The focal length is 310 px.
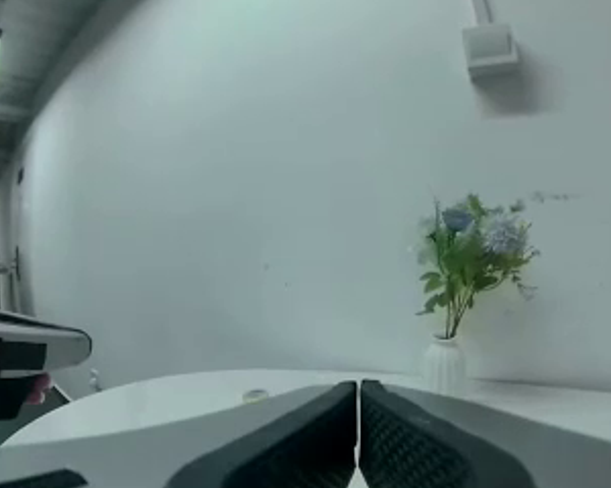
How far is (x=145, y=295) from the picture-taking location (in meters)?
0.997

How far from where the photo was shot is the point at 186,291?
0.863 metres

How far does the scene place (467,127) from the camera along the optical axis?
1.456 feet

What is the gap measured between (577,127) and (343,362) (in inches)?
23.51

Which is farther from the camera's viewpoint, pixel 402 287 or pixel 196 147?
pixel 196 147

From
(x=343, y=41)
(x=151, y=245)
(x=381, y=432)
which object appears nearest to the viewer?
(x=381, y=432)

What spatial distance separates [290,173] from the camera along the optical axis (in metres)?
0.650

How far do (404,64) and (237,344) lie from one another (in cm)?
72.9

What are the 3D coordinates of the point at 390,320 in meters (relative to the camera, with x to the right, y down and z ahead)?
(0.150, 0.140, 0.533)

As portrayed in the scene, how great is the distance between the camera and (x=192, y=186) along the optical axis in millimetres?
837

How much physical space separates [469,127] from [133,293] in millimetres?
1128

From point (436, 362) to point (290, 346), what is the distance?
368mm

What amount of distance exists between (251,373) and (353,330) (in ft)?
0.758

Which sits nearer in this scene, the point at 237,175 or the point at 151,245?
the point at 237,175

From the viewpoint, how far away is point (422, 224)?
1.226 ft

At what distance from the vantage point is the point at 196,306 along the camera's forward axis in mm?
840

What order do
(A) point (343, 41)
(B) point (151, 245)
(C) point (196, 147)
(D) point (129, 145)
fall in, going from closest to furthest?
(A) point (343, 41) → (C) point (196, 147) → (B) point (151, 245) → (D) point (129, 145)

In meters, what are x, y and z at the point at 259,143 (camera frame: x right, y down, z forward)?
(-0.110, -0.231, 0.698)

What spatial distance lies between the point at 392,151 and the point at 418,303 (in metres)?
0.277

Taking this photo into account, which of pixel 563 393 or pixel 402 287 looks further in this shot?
pixel 402 287

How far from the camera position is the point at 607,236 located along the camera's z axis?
12.83 inches

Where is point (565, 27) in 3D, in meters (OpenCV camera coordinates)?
(0.422, -0.370, 0.332)

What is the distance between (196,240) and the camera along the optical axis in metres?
0.830
